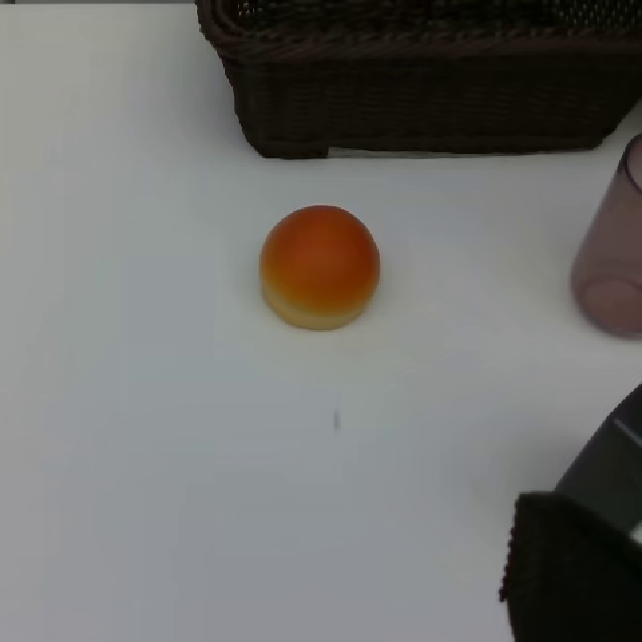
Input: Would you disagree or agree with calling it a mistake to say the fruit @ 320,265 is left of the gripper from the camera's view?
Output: agree
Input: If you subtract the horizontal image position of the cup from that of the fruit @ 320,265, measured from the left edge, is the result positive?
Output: no
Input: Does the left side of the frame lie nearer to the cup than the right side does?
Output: no
